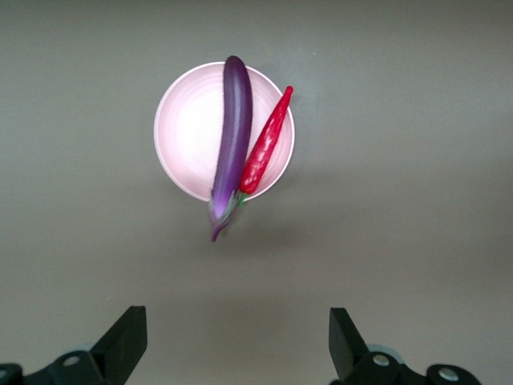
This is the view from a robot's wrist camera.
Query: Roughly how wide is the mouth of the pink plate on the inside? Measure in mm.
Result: about 187 millimetres
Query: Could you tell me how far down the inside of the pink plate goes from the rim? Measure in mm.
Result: about 24 millimetres
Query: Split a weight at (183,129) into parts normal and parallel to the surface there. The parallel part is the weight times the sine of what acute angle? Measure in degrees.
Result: about 8°
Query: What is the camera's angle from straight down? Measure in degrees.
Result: about 10°
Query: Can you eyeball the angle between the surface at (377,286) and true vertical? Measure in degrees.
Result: about 90°
